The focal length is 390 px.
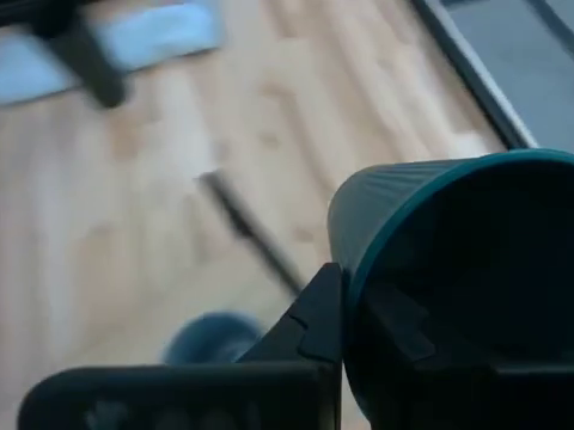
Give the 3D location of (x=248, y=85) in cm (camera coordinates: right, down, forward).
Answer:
(-5.4, -18.5, 56.1)

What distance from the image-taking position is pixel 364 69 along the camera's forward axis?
55.1cm

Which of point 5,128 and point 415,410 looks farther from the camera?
point 5,128

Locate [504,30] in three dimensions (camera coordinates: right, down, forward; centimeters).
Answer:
(96.2, -81.9, 164.1)

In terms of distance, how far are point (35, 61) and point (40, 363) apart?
44.4cm

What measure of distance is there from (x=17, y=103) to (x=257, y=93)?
1.151ft

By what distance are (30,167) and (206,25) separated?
31.4cm

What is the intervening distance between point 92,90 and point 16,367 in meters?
0.343

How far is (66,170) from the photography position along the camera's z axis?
53.3cm

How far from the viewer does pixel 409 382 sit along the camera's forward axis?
0.062 meters

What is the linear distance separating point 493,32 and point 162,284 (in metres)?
1.815

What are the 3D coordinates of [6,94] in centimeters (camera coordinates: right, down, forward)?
(-40.3, -17.4, 59.0)

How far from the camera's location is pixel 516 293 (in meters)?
0.131

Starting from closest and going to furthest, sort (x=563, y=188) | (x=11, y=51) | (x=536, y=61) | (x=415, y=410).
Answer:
(x=415, y=410), (x=563, y=188), (x=11, y=51), (x=536, y=61)

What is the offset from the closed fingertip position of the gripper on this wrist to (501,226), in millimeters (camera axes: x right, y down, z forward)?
(62, -14, 32)

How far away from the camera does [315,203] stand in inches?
18.67

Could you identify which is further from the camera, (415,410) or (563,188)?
(563,188)

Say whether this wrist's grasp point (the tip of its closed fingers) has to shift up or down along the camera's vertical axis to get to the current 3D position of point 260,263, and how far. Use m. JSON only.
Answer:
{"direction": "down", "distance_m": 0.032}

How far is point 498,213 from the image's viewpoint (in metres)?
0.141

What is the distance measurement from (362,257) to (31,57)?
71.0 cm

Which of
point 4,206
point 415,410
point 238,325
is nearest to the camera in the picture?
point 415,410

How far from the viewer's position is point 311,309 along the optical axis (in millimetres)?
76

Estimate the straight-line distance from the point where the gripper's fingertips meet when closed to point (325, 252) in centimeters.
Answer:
34.2

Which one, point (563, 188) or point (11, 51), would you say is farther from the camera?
point (11, 51)

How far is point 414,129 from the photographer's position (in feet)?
1.648

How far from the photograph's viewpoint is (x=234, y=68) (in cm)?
57.7

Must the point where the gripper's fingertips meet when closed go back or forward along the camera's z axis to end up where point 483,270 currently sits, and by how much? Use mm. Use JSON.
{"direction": "forward", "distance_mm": 40}
